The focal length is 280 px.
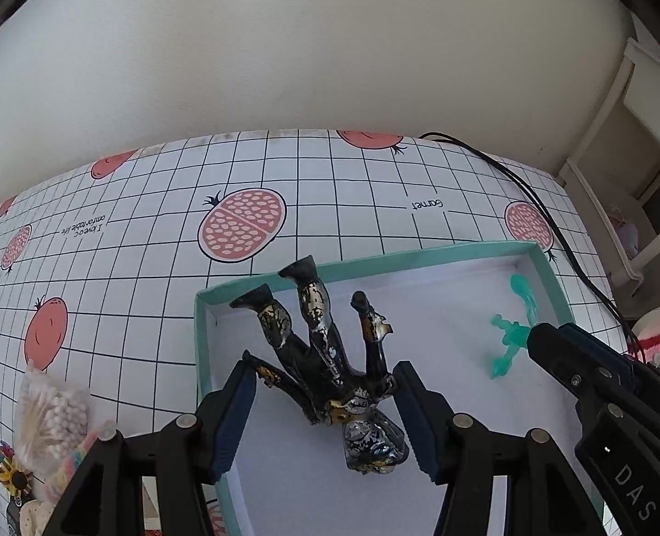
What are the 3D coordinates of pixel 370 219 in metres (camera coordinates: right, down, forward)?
(0.030, -0.036, 0.205)

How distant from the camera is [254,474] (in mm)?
112

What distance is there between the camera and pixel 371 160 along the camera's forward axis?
24.2 centimetres

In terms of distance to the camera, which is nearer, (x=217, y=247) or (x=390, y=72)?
(x=217, y=247)

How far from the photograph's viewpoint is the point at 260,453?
0.119 meters

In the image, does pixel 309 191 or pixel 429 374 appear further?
pixel 309 191

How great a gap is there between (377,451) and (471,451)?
4.1 centimetres

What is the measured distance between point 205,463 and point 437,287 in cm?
16.2

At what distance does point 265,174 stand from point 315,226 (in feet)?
0.233

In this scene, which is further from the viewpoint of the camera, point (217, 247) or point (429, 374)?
point (217, 247)

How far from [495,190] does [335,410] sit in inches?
10.18

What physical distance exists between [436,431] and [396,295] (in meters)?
0.105

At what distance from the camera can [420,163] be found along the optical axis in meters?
0.247

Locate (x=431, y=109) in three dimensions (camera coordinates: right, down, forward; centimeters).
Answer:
(13.2, -21.0, 30.8)

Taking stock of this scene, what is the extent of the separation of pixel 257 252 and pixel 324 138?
142 millimetres

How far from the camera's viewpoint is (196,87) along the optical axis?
0.265 meters

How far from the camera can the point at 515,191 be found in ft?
0.811

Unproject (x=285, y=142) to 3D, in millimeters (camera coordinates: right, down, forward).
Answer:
(-42, -121, 247)

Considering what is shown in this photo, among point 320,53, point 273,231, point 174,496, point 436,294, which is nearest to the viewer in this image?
point 174,496

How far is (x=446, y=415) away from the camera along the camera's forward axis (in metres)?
0.076

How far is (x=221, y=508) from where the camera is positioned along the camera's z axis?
8.1cm

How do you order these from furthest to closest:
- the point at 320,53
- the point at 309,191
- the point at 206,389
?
the point at 320,53, the point at 309,191, the point at 206,389

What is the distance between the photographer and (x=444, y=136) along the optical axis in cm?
29.7
